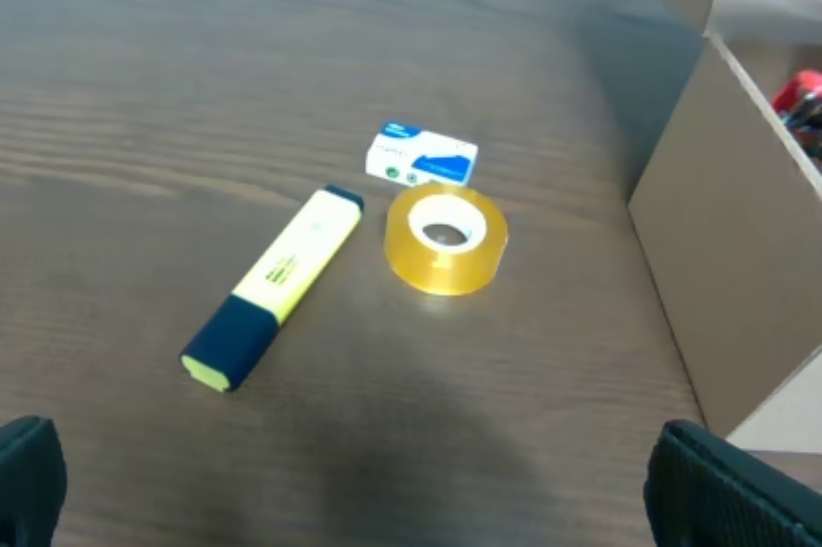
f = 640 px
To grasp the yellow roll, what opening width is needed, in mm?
54
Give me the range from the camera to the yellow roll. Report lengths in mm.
281
